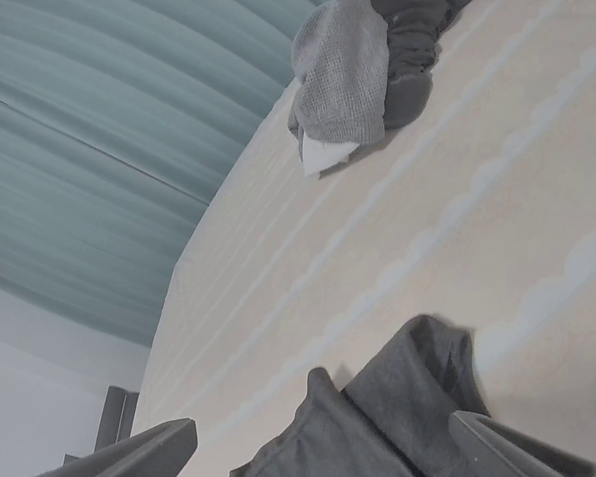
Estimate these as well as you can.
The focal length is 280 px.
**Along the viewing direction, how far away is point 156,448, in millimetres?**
Point 156,448 sits about 61 mm away.

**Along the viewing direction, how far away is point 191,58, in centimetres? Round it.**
About 122 cm from the camera.

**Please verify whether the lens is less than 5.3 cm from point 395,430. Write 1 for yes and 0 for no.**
0

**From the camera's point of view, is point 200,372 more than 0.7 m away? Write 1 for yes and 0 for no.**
0

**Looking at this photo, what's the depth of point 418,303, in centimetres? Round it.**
Estimated at 15 cm.

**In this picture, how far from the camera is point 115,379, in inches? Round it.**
It's about 76 in away.

